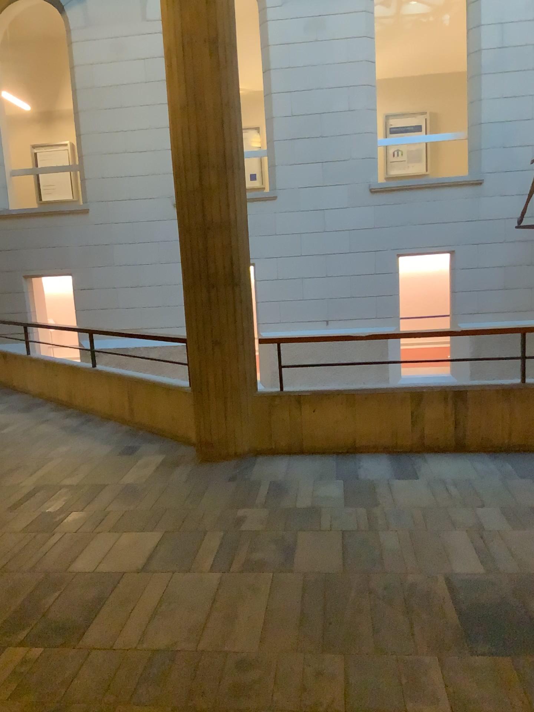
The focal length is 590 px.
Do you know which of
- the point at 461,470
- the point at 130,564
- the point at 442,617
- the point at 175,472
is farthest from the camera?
the point at 175,472

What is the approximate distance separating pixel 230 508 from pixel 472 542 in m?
1.43

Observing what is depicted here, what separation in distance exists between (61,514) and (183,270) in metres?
1.90

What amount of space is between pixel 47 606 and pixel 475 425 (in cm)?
323

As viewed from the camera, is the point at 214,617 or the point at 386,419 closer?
the point at 214,617

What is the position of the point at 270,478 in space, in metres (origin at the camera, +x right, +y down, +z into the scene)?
(0.03, 0.93, 4.20)

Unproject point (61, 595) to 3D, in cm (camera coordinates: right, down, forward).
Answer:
(-97, 118, 281)

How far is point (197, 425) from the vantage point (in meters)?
4.73

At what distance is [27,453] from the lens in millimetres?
4941

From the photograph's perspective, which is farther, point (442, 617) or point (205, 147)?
point (205, 147)

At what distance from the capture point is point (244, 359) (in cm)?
460

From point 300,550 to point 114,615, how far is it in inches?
38.8

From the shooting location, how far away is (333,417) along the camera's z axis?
4.64 m

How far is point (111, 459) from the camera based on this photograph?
4.77m

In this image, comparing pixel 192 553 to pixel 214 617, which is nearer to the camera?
pixel 214 617

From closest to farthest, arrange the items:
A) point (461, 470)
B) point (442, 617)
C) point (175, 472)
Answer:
1. point (442, 617)
2. point (461, 470)
3. point (175, 472)

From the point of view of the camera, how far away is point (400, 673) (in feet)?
7.11

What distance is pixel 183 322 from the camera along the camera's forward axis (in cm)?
457

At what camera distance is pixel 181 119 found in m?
4.27

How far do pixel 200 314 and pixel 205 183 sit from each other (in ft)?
3.18

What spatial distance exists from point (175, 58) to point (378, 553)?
3550 millimetres

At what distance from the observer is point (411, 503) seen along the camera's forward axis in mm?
3621

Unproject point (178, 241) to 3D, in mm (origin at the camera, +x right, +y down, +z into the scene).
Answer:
(-660, -798, 4441)
